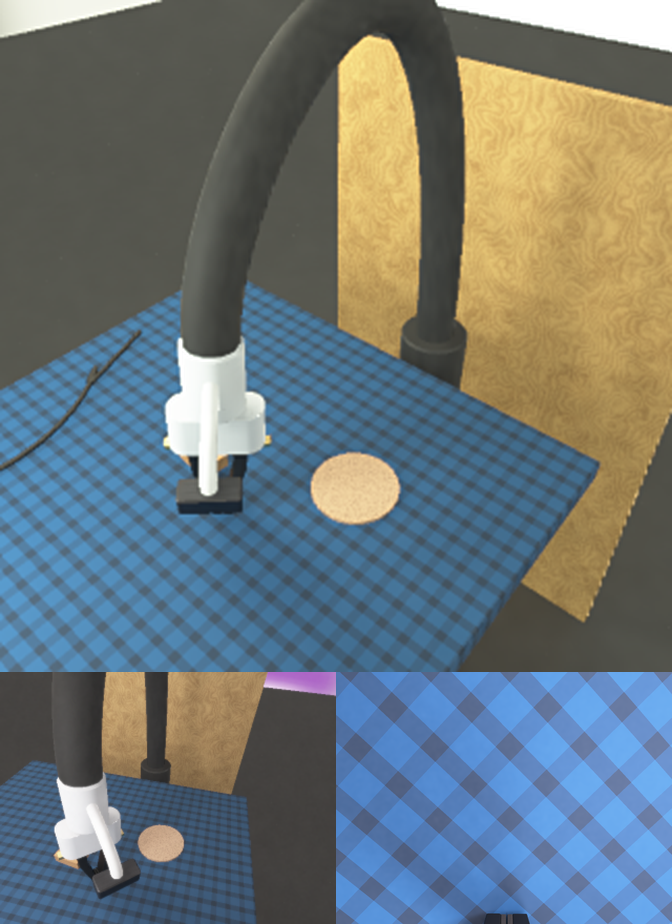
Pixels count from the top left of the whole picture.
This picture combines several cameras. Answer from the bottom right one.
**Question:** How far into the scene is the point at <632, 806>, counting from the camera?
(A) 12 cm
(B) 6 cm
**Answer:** (A) 12 cm

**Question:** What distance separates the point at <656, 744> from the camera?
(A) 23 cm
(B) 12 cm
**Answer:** (B) 12 cm

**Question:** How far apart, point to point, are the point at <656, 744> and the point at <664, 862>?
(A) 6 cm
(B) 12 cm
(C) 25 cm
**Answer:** (A) 6 cm

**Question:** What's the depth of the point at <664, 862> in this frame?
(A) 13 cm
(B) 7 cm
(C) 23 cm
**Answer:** (A) 13 cm

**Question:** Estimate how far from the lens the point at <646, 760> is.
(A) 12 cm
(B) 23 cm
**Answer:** (A) 12 cm

